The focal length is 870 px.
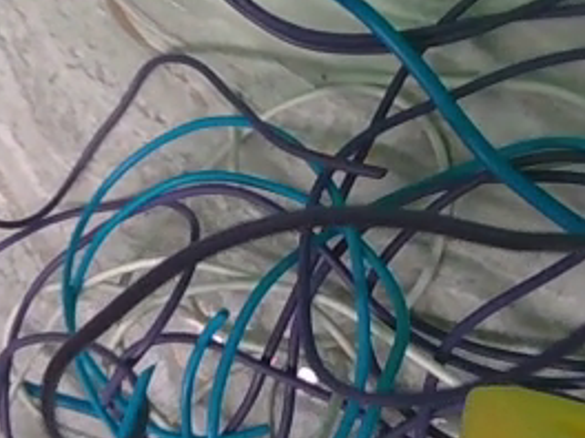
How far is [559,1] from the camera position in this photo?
0.143 meters

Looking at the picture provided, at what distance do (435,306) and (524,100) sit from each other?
39mm

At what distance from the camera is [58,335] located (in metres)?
0.199

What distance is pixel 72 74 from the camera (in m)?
0.193

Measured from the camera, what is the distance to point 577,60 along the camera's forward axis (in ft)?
0.472

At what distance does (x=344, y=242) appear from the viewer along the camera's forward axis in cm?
15.0

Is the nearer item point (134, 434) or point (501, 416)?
point (501, 416)

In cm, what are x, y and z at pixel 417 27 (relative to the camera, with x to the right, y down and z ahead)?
(2.1, -3.3, 15.2)

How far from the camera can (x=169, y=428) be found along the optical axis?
18.8cm

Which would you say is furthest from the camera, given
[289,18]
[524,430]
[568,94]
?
[289,18]

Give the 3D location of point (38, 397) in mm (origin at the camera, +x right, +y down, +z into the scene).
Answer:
(-58, 41, 198)

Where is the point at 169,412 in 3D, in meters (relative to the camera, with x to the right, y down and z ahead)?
(-0.027, 0.041, 0.191)

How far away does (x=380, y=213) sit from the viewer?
149mm

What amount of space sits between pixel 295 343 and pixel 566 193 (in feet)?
0.168

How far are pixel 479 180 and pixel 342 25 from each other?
0.038 m

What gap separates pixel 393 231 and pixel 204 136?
0.044 meters

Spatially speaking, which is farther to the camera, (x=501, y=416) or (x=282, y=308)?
(x=282, y=308)

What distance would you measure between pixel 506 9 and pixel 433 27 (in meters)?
0.012

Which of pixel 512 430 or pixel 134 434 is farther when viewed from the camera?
pixel 134 434

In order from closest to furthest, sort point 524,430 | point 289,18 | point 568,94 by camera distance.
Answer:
point 524,430
point 568,94
point 289,18

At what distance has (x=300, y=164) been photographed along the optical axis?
0.554 feet

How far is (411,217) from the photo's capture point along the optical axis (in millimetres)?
150

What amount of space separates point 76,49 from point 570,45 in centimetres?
10.5
